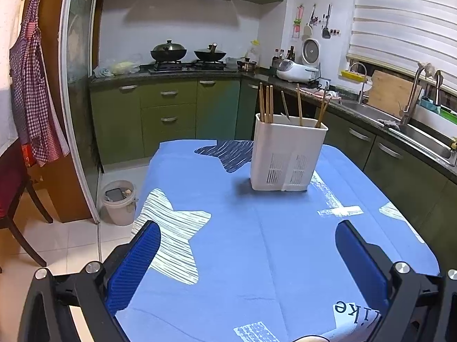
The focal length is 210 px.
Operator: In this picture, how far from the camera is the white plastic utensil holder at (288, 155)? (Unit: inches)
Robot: Roughly 16.8 in from the viewpoint.
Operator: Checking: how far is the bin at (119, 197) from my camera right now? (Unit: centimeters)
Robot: About 114.5 cm from the camera.
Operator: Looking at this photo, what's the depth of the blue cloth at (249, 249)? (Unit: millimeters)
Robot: The blue cloth at (249, 249) sits about 327 mm away.
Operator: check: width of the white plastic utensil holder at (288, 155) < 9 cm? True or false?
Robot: False
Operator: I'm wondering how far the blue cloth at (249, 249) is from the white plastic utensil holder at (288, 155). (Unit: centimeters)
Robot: ~20.1 cm
